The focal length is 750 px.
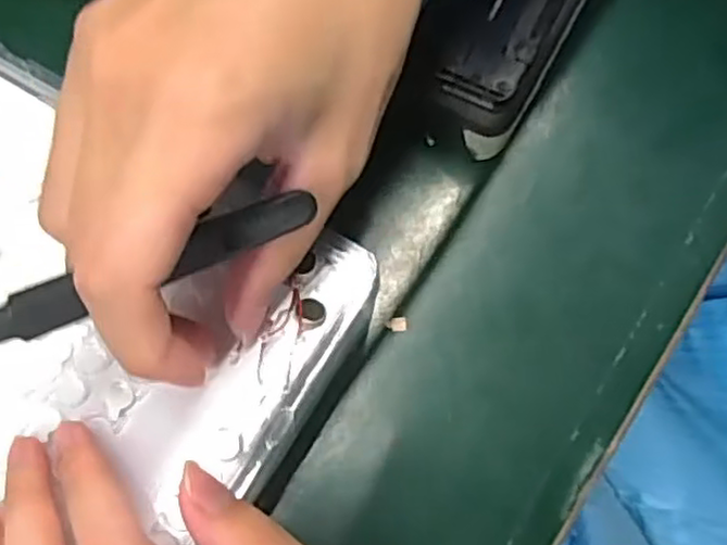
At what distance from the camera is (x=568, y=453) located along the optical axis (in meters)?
0.268

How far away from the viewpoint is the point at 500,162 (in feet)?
1.013

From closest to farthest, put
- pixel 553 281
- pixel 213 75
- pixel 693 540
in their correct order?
pixel 213 75 → pixel 553 281 → pixel 693 540

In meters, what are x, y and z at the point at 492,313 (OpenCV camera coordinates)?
(0.046, 0.017, 0.286)

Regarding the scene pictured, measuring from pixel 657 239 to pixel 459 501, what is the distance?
124mm

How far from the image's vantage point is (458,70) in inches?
11.51

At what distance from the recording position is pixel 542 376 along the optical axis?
0.915ft

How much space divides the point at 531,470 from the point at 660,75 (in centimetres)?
16.6

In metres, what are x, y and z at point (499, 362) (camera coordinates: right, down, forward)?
(0.048, 0.034, 0.280)

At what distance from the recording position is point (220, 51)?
167 millimetres

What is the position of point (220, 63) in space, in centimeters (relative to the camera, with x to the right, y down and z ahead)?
(-3.2, -4.4, 16.7)

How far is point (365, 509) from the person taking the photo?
0.841ft

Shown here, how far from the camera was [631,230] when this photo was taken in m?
0.301

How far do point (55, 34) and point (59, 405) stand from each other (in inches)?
7.01

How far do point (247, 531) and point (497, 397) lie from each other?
117mm

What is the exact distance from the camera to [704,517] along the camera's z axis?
13.08 inches

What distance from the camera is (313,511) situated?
0.831 ft

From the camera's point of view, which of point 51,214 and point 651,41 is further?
point 651,41

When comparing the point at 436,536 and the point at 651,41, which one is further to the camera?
the point at 651,41

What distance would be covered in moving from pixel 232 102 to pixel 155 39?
24 mm

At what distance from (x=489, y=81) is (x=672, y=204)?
8.4cm

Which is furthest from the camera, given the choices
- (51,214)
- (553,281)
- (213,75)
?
(553,281)
